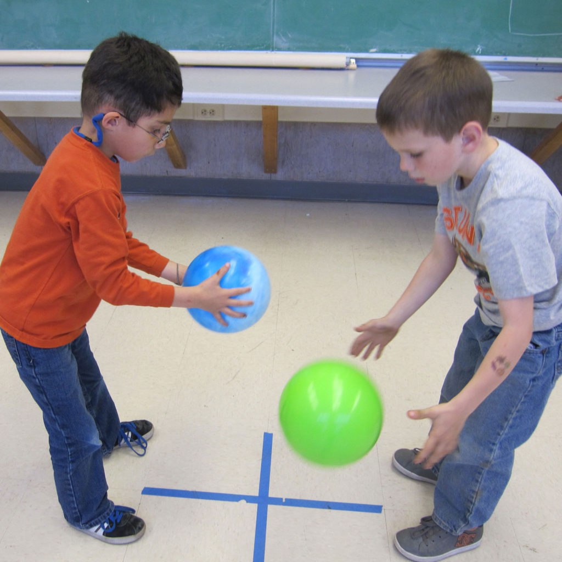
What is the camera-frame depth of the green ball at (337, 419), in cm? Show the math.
Opposite edges: (331, 359), (331, 467)
Actual size parallel to the image plane ≈ 27.8 cm
Apparent size = 467 − 359 = 108 px
Focal length ≈ 490 px
Depth = focal length × actual size / apparent size = 490 × 27.8 / 108 = 126.1 cm
